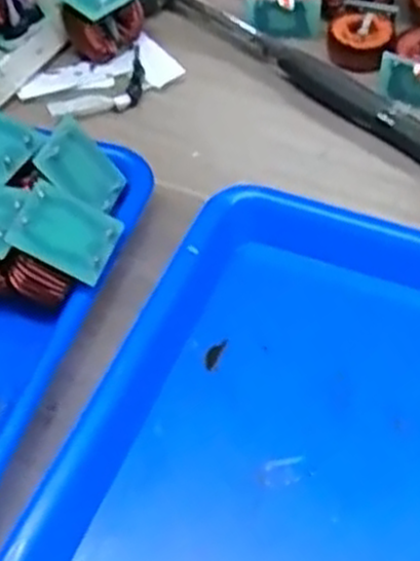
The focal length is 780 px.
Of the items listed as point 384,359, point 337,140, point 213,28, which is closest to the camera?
point 384,359

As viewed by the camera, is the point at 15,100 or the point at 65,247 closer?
the point at 65,247

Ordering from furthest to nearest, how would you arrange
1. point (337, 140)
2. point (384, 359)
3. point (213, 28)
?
point (213, 28)
point (337, 140)
point (384, 359)

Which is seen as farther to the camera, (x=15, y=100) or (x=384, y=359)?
(x=15, y=100)

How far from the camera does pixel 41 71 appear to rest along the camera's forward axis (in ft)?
1.86

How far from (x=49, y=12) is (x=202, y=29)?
10.4 cm

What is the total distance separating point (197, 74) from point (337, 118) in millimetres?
103

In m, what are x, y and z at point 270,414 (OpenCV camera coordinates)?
(0.030, 0.068, 0.387)

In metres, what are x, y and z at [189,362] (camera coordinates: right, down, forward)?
(-0.010, 0.043, 0.404)

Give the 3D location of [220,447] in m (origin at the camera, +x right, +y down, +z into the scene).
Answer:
(0.005, 0.082, 0.377)

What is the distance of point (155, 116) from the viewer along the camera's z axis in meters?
0.54

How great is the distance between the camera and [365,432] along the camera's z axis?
37.8cm

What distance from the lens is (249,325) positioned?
1.371 ft

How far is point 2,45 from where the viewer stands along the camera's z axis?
537 mm

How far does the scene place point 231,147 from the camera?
515mm

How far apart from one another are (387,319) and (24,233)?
0.19 meters

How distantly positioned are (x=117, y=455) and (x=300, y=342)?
0.375ft

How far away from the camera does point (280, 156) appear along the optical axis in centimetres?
50.7

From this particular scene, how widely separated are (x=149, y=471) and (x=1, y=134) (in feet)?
0.69

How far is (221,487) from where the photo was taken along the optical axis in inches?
14.34

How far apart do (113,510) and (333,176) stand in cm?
25.3

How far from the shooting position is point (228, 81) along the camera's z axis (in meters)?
0.55
